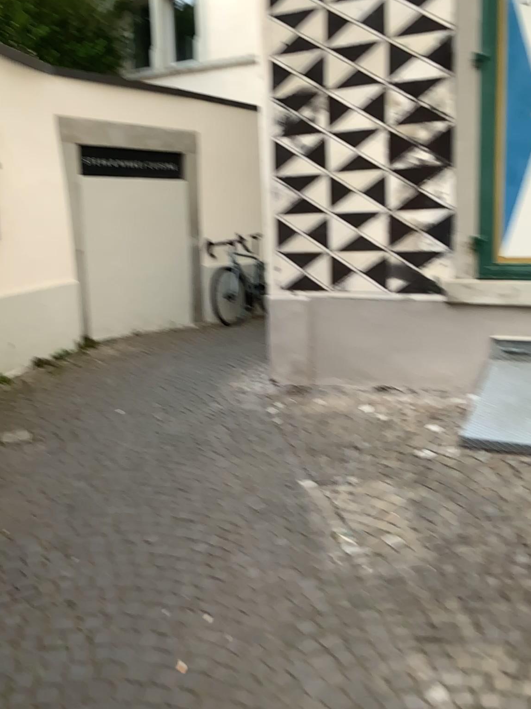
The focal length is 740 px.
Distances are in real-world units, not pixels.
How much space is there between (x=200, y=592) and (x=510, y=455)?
1.85 metres

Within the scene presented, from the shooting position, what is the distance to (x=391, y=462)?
156 inches

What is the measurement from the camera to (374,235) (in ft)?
16.1

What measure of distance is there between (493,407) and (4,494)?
8.58 feet

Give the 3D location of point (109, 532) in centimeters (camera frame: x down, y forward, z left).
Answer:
(77, 323, 67)

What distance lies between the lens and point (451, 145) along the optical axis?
4.53 m

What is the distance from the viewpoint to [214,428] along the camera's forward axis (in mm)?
4587

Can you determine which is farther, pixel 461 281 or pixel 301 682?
pixel 461 281

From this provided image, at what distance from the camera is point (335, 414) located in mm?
4768

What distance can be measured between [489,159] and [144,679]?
3.49 m

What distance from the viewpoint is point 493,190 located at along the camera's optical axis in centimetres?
446

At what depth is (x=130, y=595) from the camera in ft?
9.02

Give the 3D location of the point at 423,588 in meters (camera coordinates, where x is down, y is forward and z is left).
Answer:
(0.87, 2.83, -0.59)

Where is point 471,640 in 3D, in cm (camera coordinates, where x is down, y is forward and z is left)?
(94, 251, -68)

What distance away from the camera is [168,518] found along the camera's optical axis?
3.38 metres

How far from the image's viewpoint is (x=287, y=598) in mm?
2775

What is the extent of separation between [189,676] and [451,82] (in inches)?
143

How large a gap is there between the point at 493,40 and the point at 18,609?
3876 millimetres

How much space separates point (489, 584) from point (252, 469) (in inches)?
58.1
